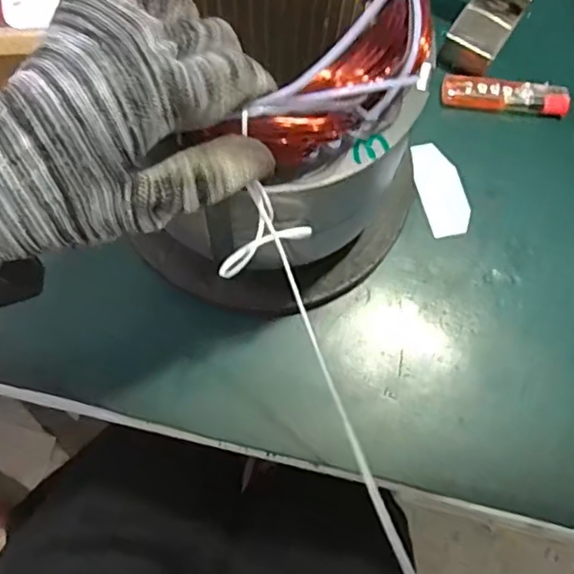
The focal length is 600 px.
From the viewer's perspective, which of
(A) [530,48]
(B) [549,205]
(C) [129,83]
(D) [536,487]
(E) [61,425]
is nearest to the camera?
(C) [129,83]

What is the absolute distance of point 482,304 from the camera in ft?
1.276

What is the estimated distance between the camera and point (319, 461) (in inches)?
14.15

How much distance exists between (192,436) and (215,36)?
240mm

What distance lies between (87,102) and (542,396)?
0.312m

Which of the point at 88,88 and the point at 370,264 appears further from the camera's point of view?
the point at 370,264

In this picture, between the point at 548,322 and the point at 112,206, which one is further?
the point at 548,322

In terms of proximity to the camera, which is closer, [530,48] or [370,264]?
[370,264]

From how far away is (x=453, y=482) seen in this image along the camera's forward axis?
0.359m

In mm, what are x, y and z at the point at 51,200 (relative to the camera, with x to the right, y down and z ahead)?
(-82, -30, 202)

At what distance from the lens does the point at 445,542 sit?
3.197ft

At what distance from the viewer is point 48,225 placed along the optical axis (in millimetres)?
207

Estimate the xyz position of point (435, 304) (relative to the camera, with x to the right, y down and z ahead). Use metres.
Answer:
(0.094, 0.010, 0.389)

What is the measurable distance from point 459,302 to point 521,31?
0.230 meters

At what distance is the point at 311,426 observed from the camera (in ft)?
1.187

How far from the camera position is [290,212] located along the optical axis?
0.289 meters

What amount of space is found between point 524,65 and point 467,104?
0.065 meters

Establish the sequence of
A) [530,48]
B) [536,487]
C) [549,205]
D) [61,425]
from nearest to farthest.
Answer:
[536,487] → [549,205] → [530,48] → [61,425]

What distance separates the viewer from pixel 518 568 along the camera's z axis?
1003 millimetres

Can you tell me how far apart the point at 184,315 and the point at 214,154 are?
0.171 meters

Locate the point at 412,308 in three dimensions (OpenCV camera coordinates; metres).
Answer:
(0.079, 0.013, 0.387)

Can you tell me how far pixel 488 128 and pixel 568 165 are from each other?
0.059 meters

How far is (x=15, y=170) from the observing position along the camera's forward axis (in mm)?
197
